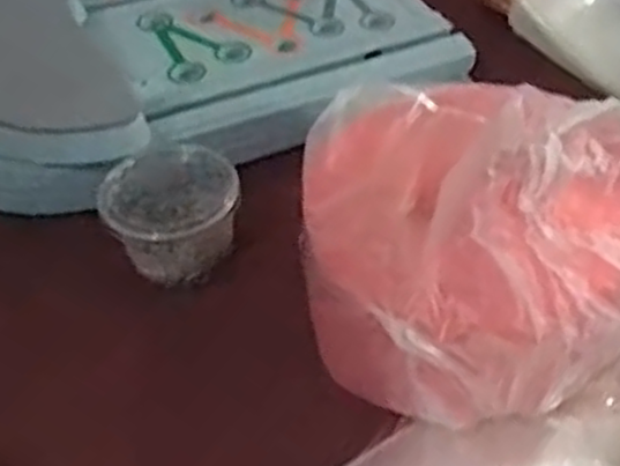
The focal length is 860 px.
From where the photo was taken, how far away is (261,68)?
0.878m

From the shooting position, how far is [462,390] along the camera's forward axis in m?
0.584

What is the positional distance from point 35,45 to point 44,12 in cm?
3.4

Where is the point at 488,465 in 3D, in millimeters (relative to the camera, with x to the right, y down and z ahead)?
(123, 160, 582)

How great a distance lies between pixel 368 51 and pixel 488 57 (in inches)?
8.91

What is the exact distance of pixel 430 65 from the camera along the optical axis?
88.0 centimetres

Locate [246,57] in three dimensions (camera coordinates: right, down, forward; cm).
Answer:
(-6.3, -17.8, 89.4)

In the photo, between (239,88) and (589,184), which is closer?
(589,184)

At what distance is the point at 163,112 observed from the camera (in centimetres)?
81.1

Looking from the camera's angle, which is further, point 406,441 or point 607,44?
point 607,44

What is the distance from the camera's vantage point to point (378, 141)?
680 mm

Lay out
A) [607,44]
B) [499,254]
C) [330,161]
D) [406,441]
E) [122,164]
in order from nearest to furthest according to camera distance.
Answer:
1. [499,254]
2. [406,441]
3. [330,161]
4. [122,164]
5. [607,44]

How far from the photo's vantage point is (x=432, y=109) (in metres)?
0.718

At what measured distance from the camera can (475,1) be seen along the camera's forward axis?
1068 mm

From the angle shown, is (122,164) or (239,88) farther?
(239,88)

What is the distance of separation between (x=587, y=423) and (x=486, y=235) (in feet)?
0.577

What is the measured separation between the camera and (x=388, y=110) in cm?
71.5

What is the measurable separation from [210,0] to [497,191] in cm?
53.0

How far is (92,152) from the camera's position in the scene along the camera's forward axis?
0.762 meters

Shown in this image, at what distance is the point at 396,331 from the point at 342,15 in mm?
496

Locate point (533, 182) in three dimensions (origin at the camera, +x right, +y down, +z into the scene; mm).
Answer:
(141, -32, 535)

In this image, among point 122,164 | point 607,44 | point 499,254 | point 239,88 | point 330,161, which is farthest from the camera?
point 607,44

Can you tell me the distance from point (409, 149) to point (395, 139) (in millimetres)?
19
